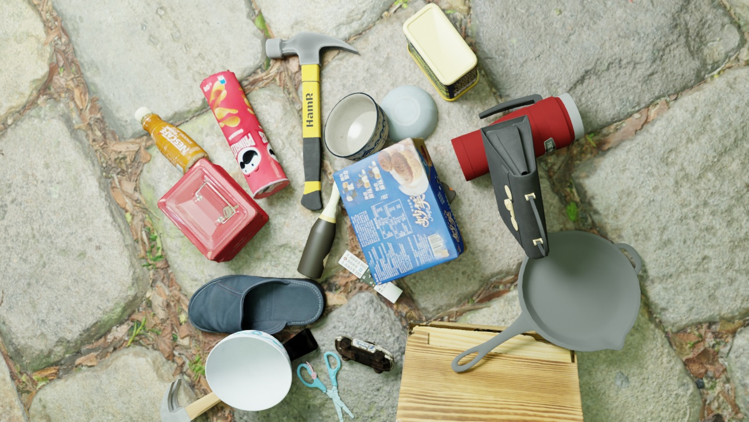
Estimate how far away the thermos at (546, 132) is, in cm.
88.7
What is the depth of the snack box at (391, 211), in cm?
89.2
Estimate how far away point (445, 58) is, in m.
0.860
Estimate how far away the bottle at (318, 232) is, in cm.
95.6
